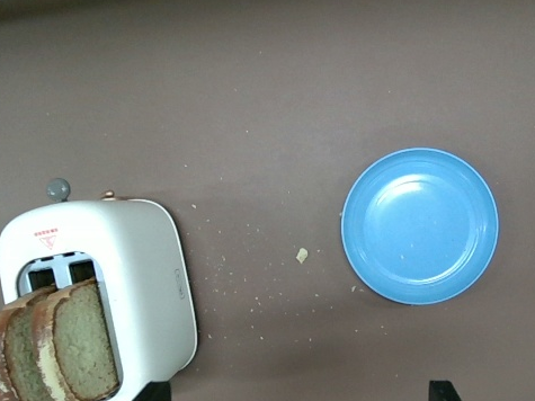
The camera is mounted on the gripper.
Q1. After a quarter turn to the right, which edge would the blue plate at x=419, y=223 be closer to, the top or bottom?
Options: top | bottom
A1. bottom

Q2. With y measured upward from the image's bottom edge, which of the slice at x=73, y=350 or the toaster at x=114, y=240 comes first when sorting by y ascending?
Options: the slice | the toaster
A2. the slice

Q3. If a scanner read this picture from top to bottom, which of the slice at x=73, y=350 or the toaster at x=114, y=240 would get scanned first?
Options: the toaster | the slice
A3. the toaster

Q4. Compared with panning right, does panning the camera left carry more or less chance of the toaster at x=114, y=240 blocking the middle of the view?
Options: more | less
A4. more

